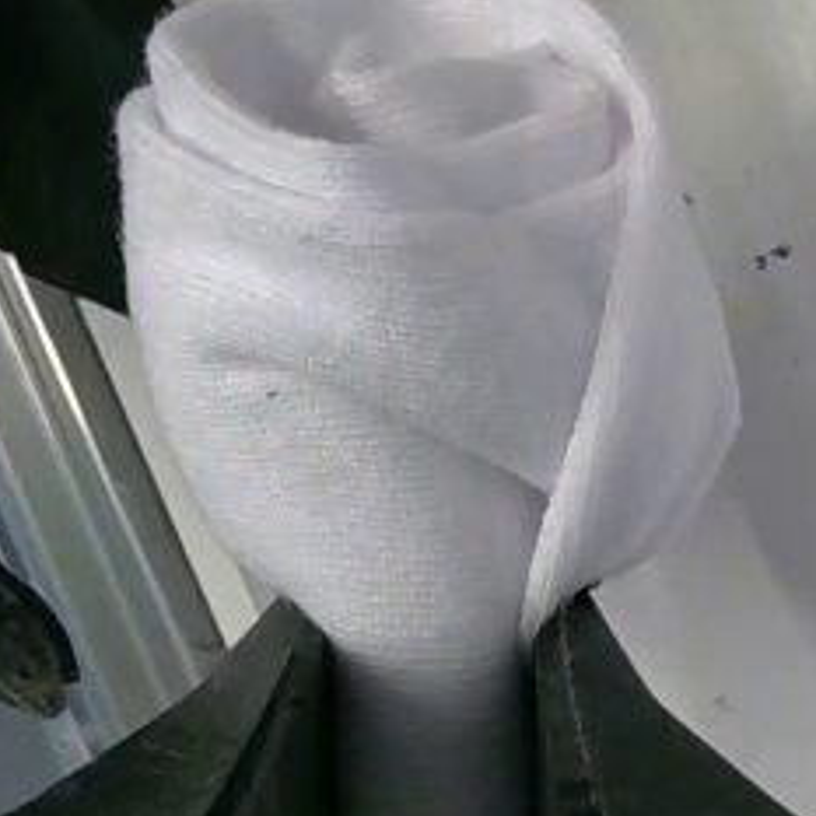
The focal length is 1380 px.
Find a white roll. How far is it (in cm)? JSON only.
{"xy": [429, 302], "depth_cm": 11.2}
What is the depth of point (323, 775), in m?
0.12
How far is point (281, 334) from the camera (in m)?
0.11
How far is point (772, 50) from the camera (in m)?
0.18
